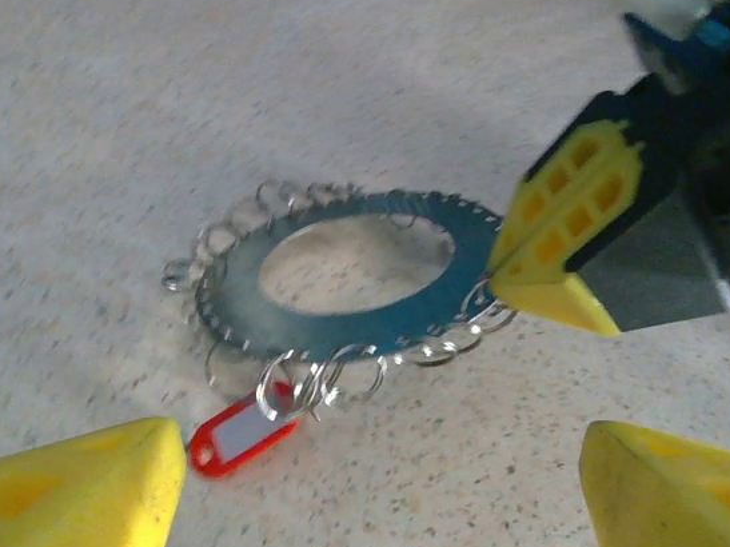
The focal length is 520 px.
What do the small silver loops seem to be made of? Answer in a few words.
Shiny metal wire
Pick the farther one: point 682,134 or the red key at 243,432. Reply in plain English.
It's the red key at 243,432.
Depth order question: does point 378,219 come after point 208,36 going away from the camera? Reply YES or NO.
NO
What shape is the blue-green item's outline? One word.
Oval
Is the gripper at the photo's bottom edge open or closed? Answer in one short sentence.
The gripper is open.
